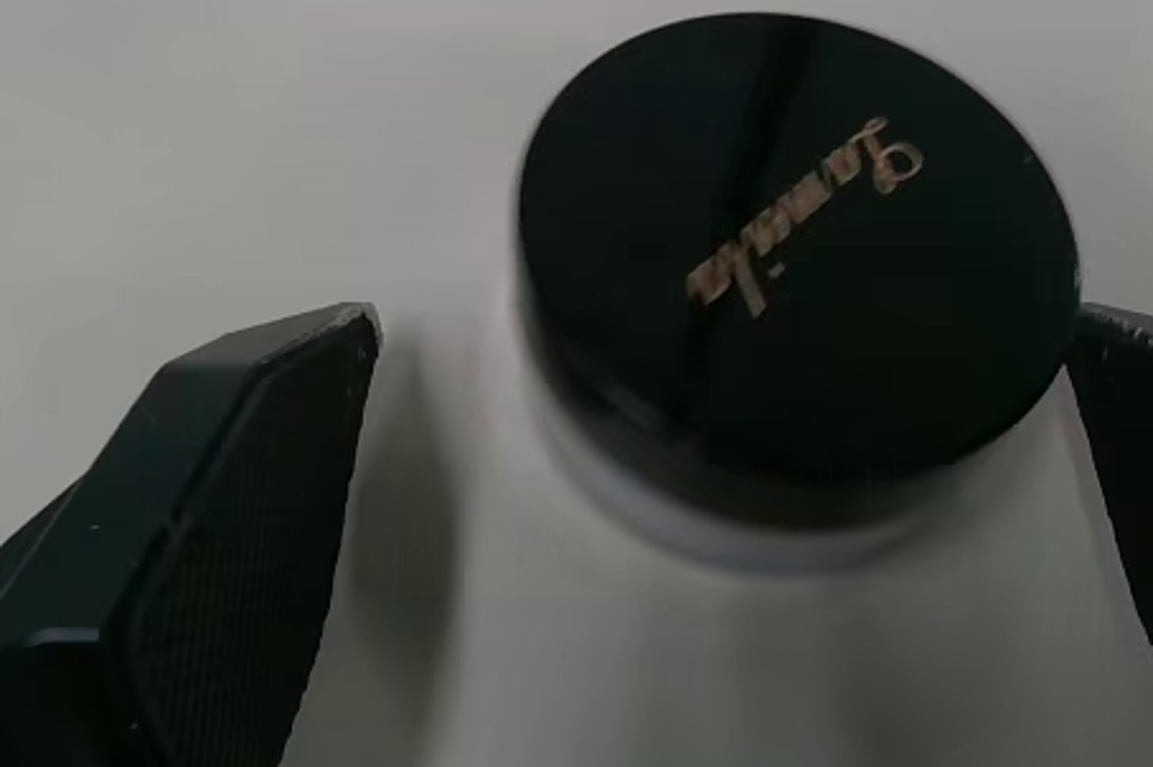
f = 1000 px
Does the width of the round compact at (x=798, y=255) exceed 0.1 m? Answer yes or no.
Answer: No.
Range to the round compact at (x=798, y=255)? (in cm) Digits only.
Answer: 8.9
